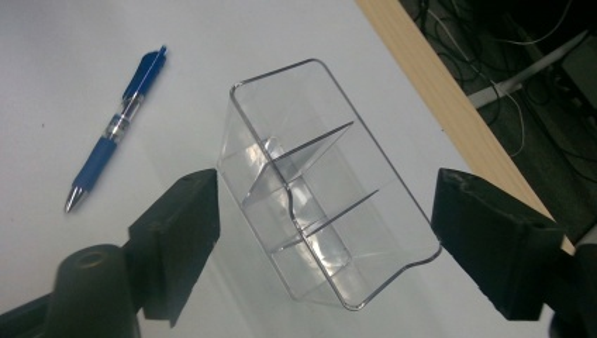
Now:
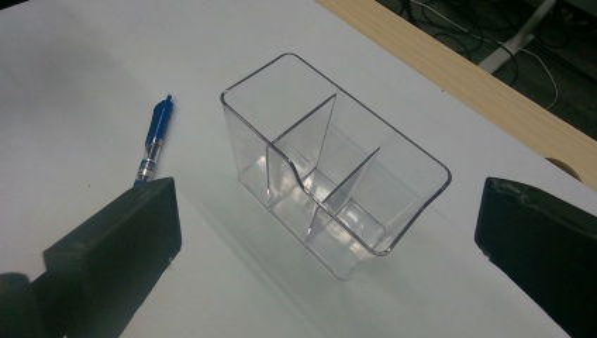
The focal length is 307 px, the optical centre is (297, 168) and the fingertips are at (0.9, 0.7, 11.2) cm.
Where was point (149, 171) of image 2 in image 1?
[120, 130]
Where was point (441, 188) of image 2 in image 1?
[429, 258]
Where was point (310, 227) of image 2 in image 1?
[281, 245]
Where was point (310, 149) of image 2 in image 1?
[303, 161]
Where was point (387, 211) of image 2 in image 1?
[361, 245]
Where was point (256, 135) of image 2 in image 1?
[258, 146]
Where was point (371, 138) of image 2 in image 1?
[372, 177]
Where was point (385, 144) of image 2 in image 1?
[384, 188]
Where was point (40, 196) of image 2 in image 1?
out of view
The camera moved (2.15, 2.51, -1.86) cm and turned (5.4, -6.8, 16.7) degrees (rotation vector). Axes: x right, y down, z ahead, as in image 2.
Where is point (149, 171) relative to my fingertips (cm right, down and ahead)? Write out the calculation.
Same point in image 1: (120, 130)
Lens distortion: small
Corrected for the turn = (120, 130) rotated by (-5.4, 6.8, -16.7) degrees = (166, 204)
Shift in y = 204 − 171 = 33 px
Pixels from centre = 204 − 168 = 36 px
Depth = (focal length × move down − pixels from centre × move ahead) ÷ shift = (307 × 2.51 − 36 × (-1.86)) ÷ 33 = (770.57 − (-66.96)) ÷ 33 = 837.53 ÷ 33 = 25.4 cm
Right of the camera ≈ -12.4 cm
Down from the camera ≈ 0.3 cm
From the fingertips = (right, down, depth) − fingertips = (-12.4, 0.3, 25.4) − (0.9, 0.7, 11.2) = (-13.3, -0.4, 14.2) cm
Between the fingers? no
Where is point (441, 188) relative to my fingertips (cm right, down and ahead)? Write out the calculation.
Same point in image 1: (429, 258)
Lens distortion: small
Corrected for the turn = (429, 258) rotated by (-5.4, 6.8, -16.7) degrees = (506, 245)
Shift in x = 506 − 441 = 65 px
Pixels from centre = 506 − 297 = 209 px
Depth = (focal length × move right − pixels from centre × move ahead) ÷ shift = (307 × 2.15 − 209 × (-1.86)) ÷ 65 = (660.05 − (-388.74)) ÷ 65 = 1048.79 ÷ 65 = 16.1 cm
Right of the camera = (x − centre x) × depth ÷ focal length = (441 − 297) × 16.1 ÷ 307 = 7.6 cm
Down from the camera = (y − centre y) × depth ÷ focal length = (188 − 168) × 16.1 ÷ 307 = 1.0 cm
From the fingertips = (right, down, depth) − fingertips = (7.6, 1.0, 16.1) − (0.9, 0.7, 11.2) = (6.7, 0.3, 4.9) cm
Between the fingers? no
